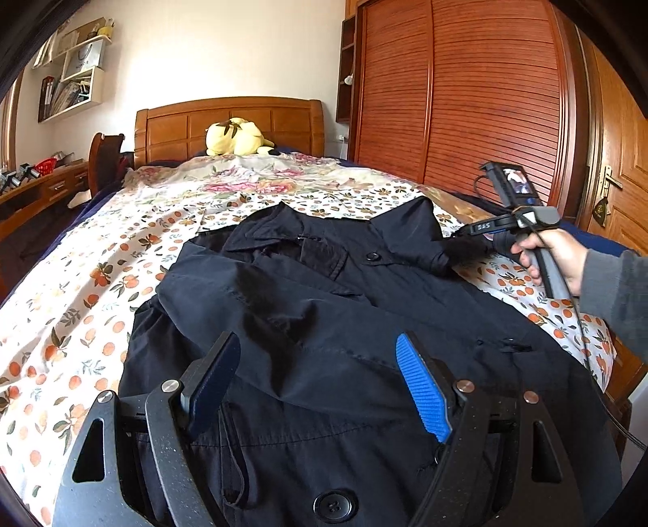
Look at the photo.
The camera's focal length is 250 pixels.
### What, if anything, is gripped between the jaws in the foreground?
Nothing; the jaws are open

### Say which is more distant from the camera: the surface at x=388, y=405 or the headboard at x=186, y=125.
The headboard at x=186, y=125.

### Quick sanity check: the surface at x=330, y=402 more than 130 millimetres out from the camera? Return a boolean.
True

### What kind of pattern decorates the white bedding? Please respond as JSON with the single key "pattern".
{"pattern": "floral"}

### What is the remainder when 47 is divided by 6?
The remainder is 5.

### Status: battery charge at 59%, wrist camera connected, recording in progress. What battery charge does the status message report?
The reported battery charge is 59%.

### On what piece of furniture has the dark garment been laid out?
A bed

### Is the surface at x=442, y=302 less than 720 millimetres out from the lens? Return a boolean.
True

